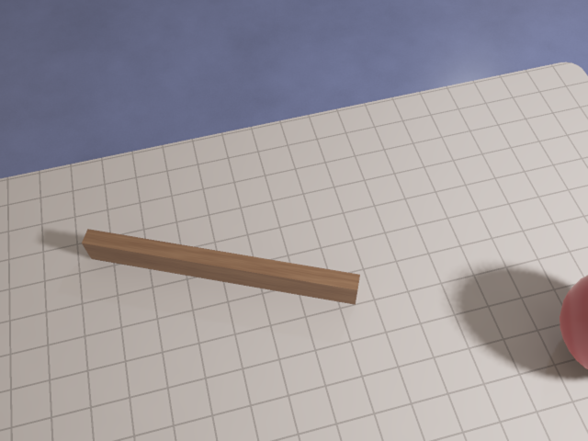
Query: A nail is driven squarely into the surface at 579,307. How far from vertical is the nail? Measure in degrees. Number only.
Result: 63
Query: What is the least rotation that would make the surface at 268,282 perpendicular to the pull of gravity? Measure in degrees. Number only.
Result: 90
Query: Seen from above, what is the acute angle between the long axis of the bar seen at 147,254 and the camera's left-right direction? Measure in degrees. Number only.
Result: 11
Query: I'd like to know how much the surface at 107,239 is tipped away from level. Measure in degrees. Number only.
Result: 0
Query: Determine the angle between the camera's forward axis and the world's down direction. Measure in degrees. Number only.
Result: 32
